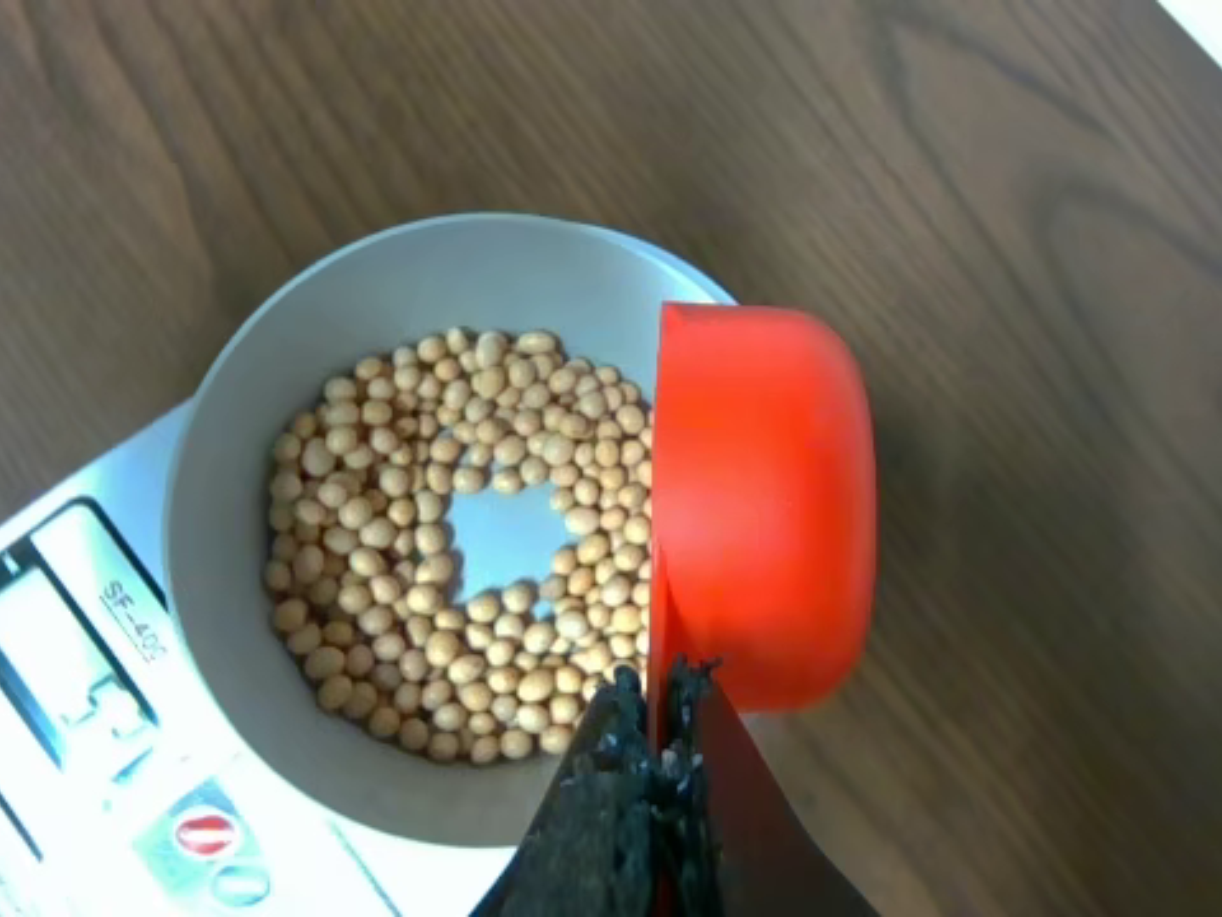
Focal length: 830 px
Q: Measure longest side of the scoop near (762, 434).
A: 55 millimeters
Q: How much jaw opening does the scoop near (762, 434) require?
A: 29 millimeters
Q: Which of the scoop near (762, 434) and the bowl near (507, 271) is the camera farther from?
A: the bowl
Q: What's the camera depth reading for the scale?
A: 190 millimeters
